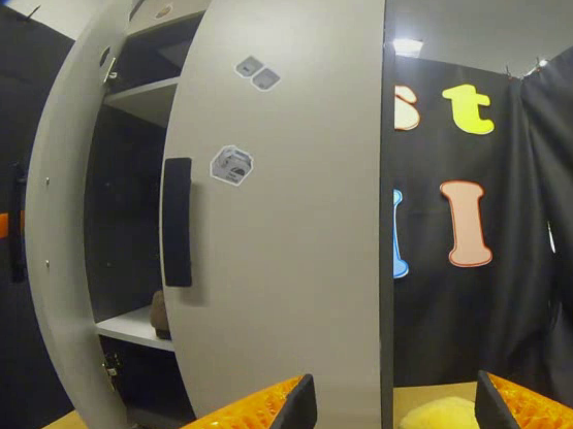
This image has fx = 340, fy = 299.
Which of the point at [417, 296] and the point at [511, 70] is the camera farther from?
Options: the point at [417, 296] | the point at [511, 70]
the point at [511, 70]
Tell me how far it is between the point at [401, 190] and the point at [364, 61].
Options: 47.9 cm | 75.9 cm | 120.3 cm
75.9 cm
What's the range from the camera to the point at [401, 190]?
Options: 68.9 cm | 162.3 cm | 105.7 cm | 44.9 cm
105.7 cm
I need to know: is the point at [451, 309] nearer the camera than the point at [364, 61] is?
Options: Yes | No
No
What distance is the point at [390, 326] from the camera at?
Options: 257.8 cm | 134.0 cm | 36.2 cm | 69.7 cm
36.2 cm
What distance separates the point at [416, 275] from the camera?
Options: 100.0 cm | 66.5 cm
100.0 cm
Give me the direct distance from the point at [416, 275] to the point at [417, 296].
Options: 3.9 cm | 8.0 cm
8.0 cm
